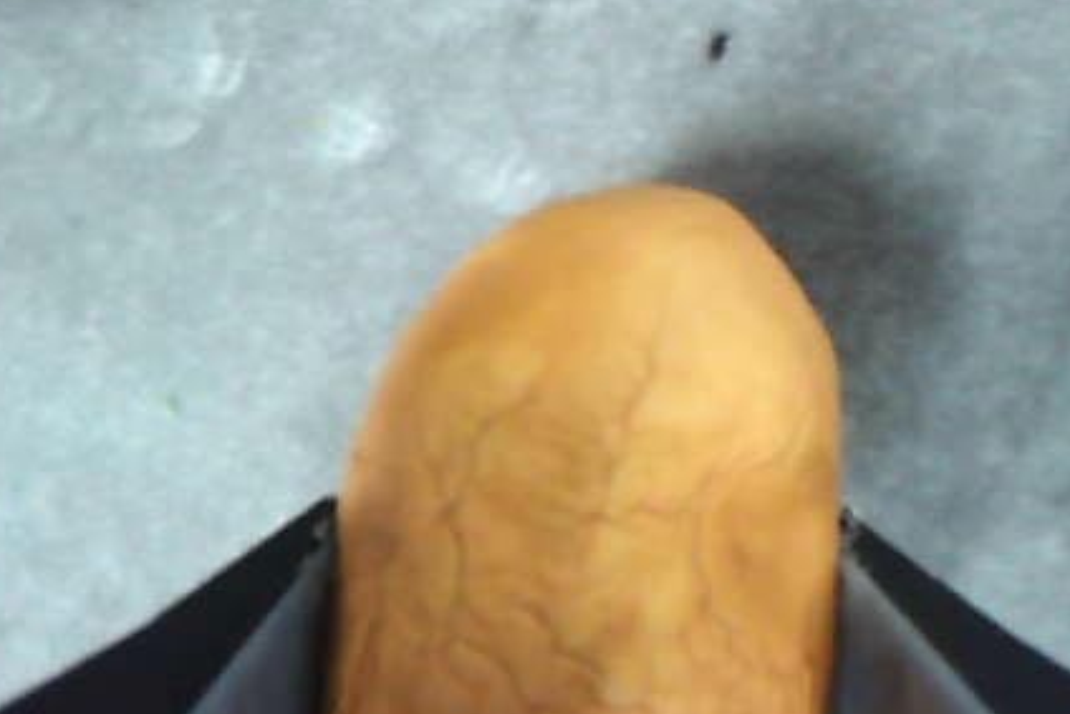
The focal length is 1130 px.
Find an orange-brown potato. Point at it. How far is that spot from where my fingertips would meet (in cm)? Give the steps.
Where the fingertips would meet: pixel (589, 526), depth ≈ 13.4 cm
Orange-brown potato: pixel (589, 500), depth ≈ 9.6 cm
Ahead = object depth - fingertip depth = 9.6 - 13.4 = -3.8 cm
Right of the fingertips ≈ 0.0 cm
Down from the fingertips ≈ -0.9 cm
Total distance = √(ahead² + right² + down²) = √((-3.8)² + 0.0² + (-0.9)²) = 3.9 cm
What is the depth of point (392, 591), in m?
0.099
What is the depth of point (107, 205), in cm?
17.5
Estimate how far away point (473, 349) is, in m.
0.104
